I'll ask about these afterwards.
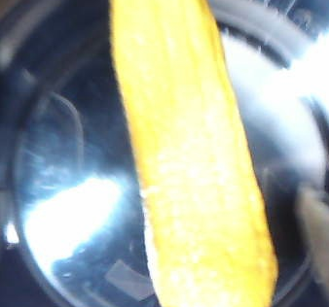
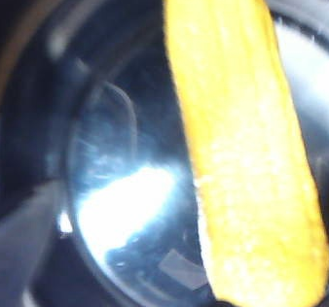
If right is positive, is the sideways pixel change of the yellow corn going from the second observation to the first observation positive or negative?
negative
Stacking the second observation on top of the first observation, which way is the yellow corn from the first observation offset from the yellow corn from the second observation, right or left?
left
